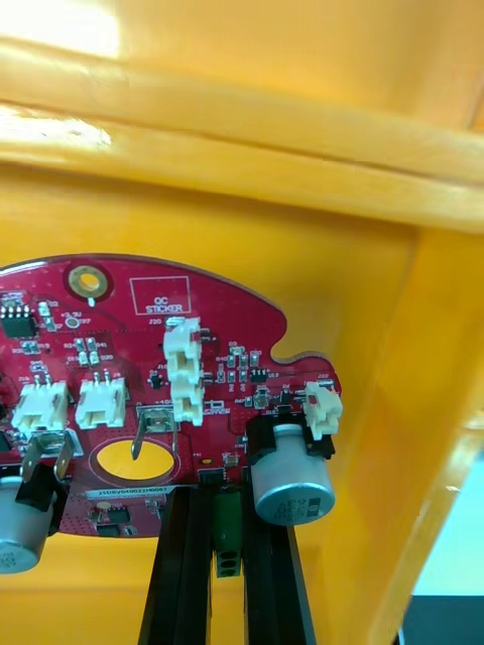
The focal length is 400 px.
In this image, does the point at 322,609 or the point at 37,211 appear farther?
the point at 322,609

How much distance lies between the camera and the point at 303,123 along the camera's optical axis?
0.124m

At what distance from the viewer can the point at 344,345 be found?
218 mm

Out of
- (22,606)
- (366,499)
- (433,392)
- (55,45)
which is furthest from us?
(22,606)

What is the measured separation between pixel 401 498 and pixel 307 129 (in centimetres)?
18.1

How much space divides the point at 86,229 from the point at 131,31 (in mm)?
82

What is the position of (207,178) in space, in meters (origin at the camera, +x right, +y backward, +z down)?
(-0.008, -0.128, -0.043)

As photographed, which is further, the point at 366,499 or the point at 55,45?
the point at 366,499

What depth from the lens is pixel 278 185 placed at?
129mm

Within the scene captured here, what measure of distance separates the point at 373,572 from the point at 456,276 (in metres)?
0.169

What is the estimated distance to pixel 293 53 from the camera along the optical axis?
0.540 feet

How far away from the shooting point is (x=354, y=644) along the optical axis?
0.777 ft

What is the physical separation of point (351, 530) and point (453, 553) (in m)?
0.123

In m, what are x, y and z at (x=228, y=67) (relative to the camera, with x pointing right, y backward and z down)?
(-0.002, -0.164, -0.103)

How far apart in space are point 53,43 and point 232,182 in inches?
3.83

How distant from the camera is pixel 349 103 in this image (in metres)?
0.175

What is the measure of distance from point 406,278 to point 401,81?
0.304ft

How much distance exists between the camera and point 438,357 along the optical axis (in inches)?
7.13

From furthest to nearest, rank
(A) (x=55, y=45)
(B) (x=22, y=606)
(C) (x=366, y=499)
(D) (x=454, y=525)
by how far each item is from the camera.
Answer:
(D) (x=454, y=525) → (B) (x=22, y=606) → (C) (x=366, y=499) → (A) (x=55, y=45)

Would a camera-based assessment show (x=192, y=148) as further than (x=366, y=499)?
No

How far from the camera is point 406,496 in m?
0.196

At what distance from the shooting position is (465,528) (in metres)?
0.291

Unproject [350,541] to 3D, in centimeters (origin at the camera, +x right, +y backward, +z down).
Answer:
(7.4, -24.5, 14.3)
